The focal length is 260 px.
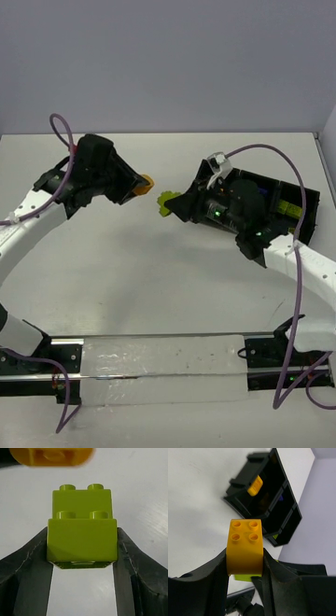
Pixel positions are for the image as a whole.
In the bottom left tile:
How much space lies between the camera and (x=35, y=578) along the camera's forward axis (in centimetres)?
10.1

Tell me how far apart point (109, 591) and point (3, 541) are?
0.918ft

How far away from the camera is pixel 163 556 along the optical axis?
0.340 meters

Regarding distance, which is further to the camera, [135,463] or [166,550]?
[135,463]

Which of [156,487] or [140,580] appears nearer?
[140,580]

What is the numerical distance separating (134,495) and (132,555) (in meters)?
0.309

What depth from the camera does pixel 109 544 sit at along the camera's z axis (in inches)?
4.74

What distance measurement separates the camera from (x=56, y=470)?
528mm

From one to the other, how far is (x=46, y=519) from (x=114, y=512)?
148 millimetres

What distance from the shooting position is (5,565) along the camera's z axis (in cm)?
9.2

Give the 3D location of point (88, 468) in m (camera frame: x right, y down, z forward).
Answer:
(0.008, -0.119, 0.476)

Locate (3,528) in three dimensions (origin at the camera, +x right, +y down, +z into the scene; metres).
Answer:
(-0.174, -0.009, 0.569)

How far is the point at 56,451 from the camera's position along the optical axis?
163 millimetres

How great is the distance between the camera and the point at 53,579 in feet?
1.439

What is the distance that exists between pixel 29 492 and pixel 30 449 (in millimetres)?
410

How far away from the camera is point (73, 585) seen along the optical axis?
41.0 centimetres

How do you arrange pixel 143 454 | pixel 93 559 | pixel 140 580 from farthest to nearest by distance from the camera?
pixel 143 454, pixel 93 559, pixel 140 580

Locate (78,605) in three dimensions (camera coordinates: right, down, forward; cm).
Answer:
(-0.8, 10.5, 39.3)

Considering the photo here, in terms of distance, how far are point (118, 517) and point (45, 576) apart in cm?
29.2

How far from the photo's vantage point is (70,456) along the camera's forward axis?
16.9 centimetres

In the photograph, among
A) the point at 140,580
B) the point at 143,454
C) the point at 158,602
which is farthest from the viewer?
the point at 143,454

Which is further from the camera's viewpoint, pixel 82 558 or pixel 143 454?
pixel 143 454

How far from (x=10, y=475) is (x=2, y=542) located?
0.581ft
